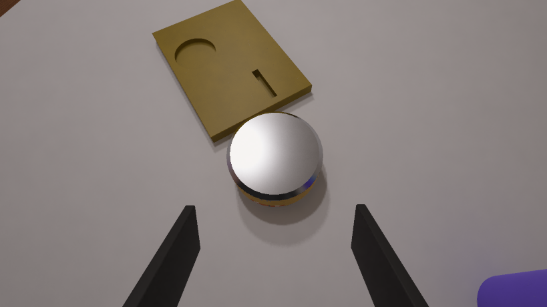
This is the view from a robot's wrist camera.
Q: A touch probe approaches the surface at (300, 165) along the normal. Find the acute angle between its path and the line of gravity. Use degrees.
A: 0°
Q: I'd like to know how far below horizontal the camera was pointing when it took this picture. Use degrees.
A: 67°
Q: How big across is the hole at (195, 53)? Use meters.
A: 0.048 m
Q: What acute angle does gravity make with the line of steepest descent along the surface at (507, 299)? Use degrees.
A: 8°
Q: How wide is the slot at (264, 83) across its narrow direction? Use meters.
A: 0.008 m
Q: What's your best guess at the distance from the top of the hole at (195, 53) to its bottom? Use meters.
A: 0.005 m
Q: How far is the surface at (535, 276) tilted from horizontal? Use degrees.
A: 81°
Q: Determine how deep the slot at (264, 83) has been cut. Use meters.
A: 0.009 m
